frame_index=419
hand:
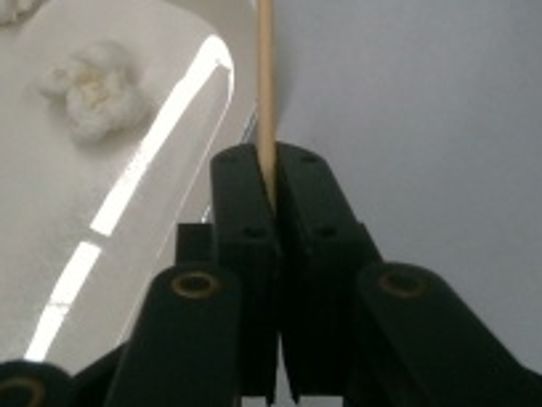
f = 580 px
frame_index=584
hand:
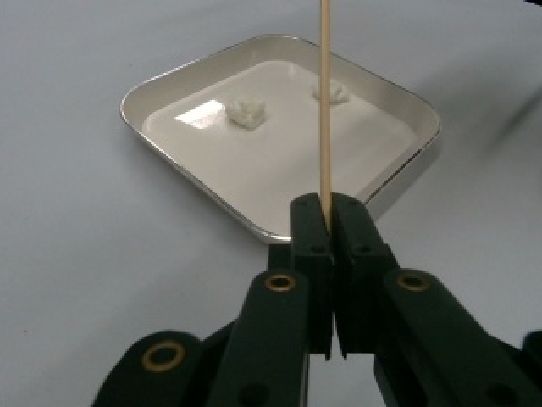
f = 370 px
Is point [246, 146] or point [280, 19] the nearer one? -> That's point [246, 146].
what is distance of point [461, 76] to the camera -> Approximately 292 millimetres.
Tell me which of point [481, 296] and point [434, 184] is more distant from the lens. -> Point [434, 184] is the farther one.
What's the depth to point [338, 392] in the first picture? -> The depth is 80 millimetres.
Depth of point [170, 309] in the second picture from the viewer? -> Depth: 152 millimetres.
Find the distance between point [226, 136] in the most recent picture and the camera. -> It's about 222 millimetres away.
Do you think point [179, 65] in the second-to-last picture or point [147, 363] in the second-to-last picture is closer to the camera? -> Point [147, 363] in the second-to-last picture is nearer the lens.
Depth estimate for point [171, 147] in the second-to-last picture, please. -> It's roughly 146 millimetres from the lens.
